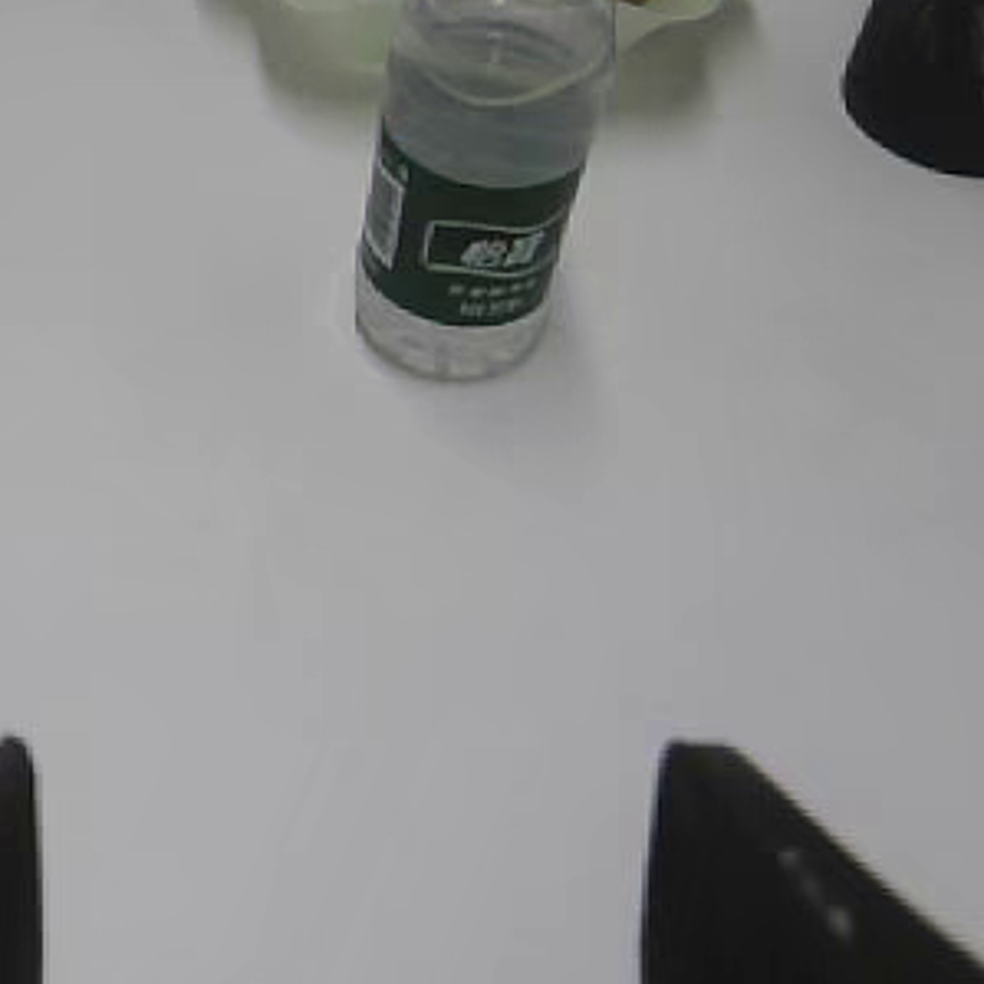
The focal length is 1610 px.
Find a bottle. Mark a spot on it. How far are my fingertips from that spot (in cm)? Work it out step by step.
Where the fingertips would meet: at (339, 905), depth ≈ 12.0 cm
Bottle: at (505, 54), depth ≈ 40.3 cm
Ahead = object depth − fingertip depth = 40.3 − 12.0 = 28.3 cm
Right of the fingertips ≈ 4.8 cm
Down from the fingertips ≈ -12.8 cm
Total distance = √(ahead² + right² + down²) = √(28.3² + 4.8² + (-12.8)²) = 31.4 cm
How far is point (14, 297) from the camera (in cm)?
48.8
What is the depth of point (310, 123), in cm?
55.5
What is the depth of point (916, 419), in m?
0.49
